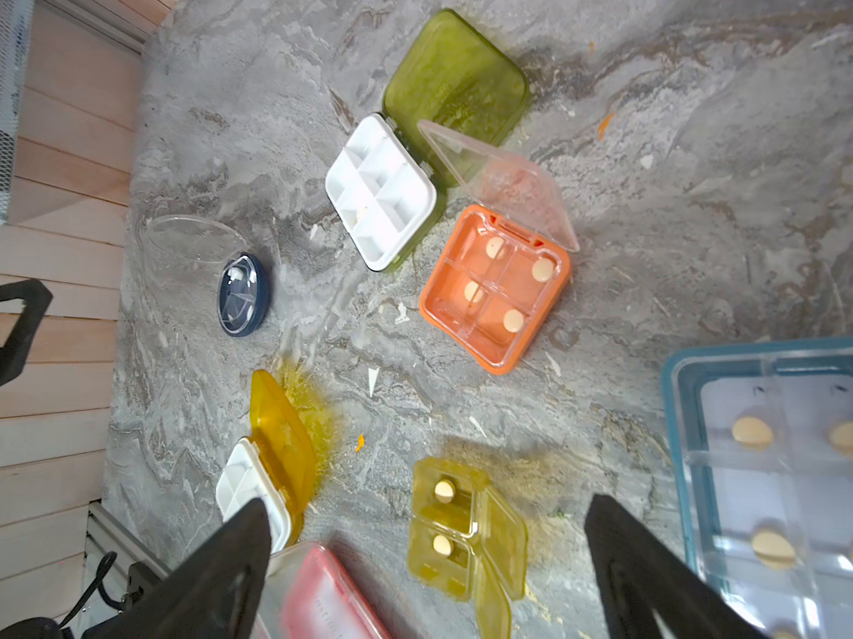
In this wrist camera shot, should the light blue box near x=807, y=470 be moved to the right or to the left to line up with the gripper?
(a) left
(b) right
(a)
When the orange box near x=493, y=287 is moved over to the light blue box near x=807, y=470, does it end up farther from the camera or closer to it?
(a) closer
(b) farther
(a)
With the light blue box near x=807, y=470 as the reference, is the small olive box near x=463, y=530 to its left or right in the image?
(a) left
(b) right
(a)
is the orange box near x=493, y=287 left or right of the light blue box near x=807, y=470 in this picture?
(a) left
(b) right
(a)
